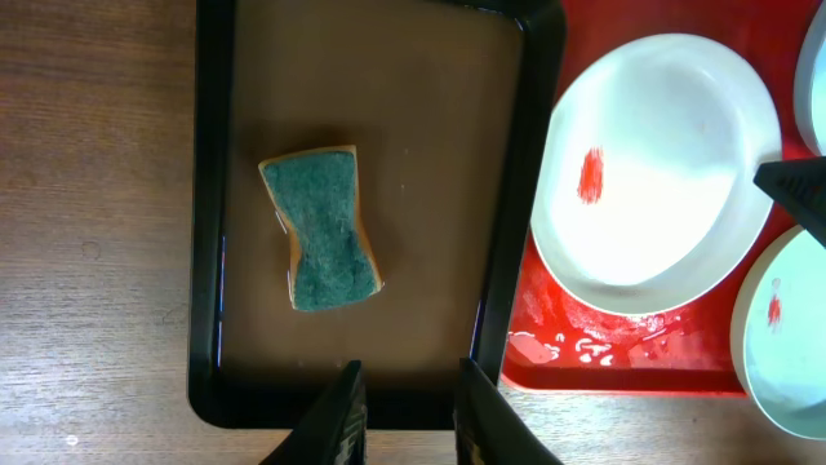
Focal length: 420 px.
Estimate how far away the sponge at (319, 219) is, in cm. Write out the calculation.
True span ≈ 9.2 cm
Endpoints: (306, 151), (336, 306)
Span in the image = √((336 − 306)² + (306 − 151)²) = 158 px
Depth = focal length × true span / span in the image = 420 × 9.2 / 158 = 24.5 cm
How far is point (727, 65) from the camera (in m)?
0.276
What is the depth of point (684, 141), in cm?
29.5
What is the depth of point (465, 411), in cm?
7.7
